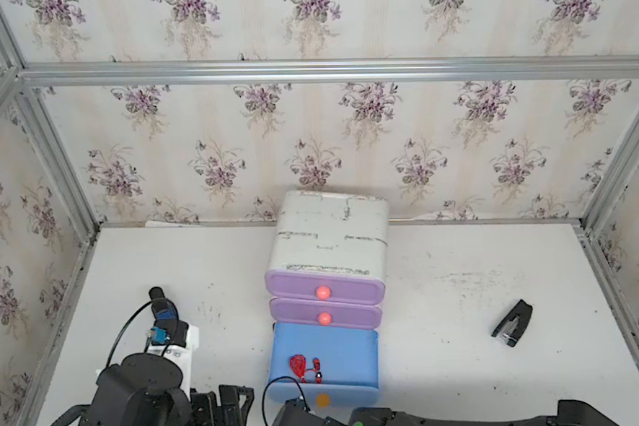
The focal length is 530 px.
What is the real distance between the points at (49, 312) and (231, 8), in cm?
70.7
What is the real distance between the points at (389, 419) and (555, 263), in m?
0.78
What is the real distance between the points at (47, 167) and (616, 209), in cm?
124.9
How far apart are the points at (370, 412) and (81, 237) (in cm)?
92.9
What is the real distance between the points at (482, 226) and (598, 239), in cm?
28.9
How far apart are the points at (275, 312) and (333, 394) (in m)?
0.18
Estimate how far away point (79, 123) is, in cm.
106.0
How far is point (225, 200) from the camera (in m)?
1.22
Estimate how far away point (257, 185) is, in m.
1.19
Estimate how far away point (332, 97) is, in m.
1.03
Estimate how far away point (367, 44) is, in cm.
96.5
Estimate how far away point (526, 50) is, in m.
0.97
